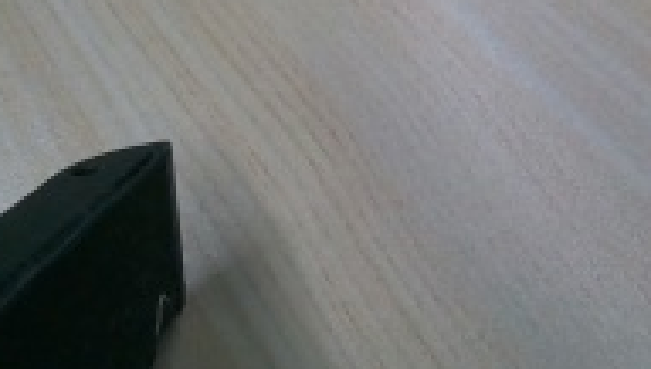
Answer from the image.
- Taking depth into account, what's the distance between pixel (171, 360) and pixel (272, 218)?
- Approx. 0.9 in
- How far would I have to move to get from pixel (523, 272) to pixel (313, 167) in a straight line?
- Approx. 1.3 in
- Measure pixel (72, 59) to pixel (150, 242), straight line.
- Approx. 2.1 in
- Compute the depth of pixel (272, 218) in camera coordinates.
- Approx. 4.2 in
